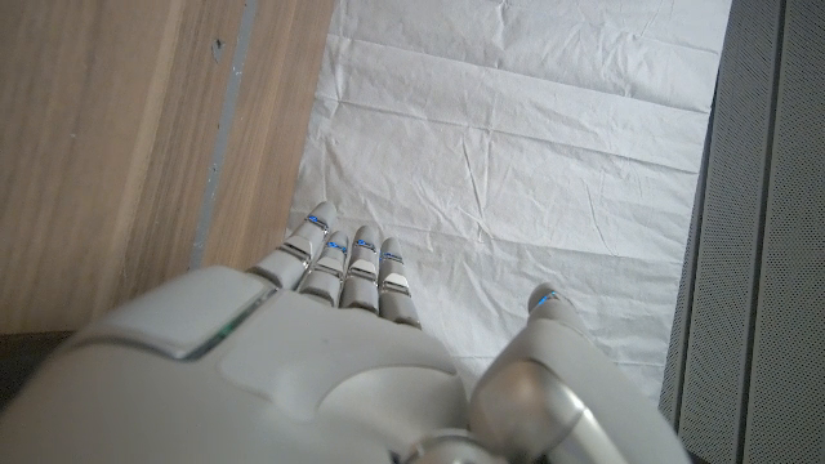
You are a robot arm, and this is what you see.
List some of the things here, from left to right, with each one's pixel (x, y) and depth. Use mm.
- white cloth: [508, 147], 563 mm
- gray perforated panel: [714, 378], 1114 mm

